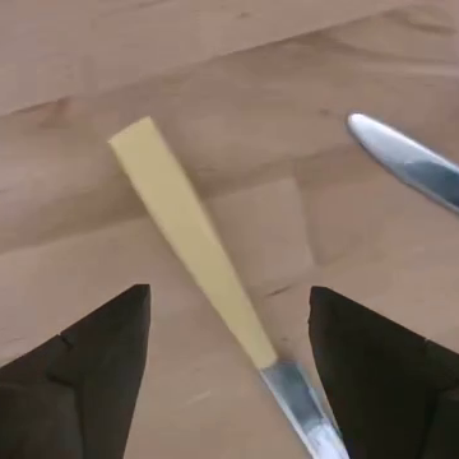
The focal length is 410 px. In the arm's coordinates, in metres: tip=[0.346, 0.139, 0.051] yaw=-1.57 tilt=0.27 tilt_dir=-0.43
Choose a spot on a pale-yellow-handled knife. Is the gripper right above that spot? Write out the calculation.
Pale-yellow-handled knife: at (190, 239)
Where the gripper would land: (208, 264)
Offset right in the image ≈ -0.007 m
Offset up in the image ≈ 0.010 m
Image right, in the arm's axes = (cos(yaw), sin(yaw)) = (cos(-1.57), sin(-1.57)) = (0.001, -1.000)
Image up, in the arm's axes = (-sin(yaw), cos(yaw)) = (1.000, 0.001)
Move = offset right × image right + offset up × image up = -0.007 × (0.001, -1.000) + 0.010 × (1.000, 0.001) = (0.010, 0.007) m
New position = tip + move = (0.346, 0.139) + (0.010, 0.007) = (0.356, 0.146) m
Length of the move = √(0.010² + 0.007²) = 0.012 m
Lined up (within 0.02 m)? 0.012 < 0.02, so yes
